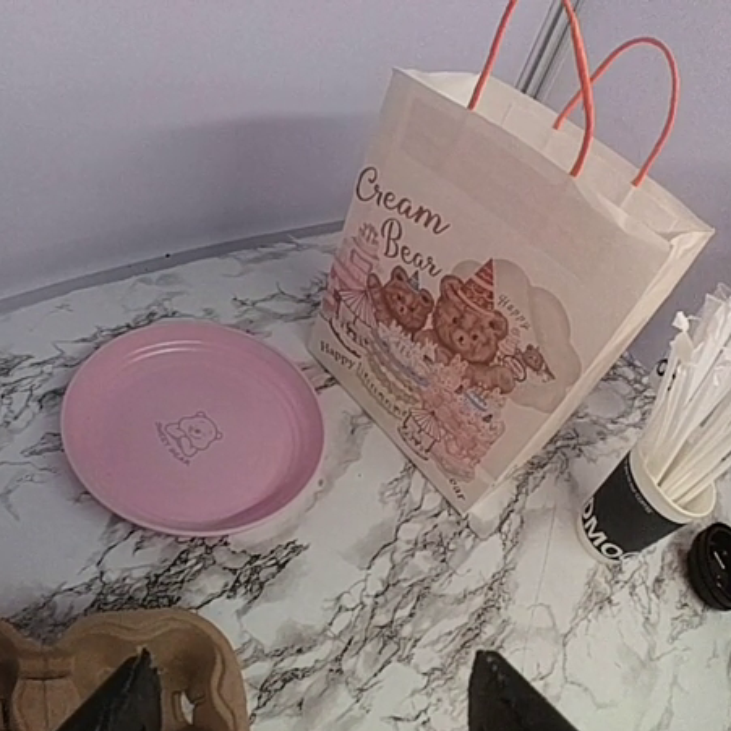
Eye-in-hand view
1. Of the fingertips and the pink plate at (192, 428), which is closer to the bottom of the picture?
The fingertips
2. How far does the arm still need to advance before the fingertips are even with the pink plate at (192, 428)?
30.5 cm
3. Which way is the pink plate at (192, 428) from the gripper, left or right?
Left
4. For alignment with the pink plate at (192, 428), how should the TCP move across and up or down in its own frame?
Left: 9.1 cm; down: 10.6 cm
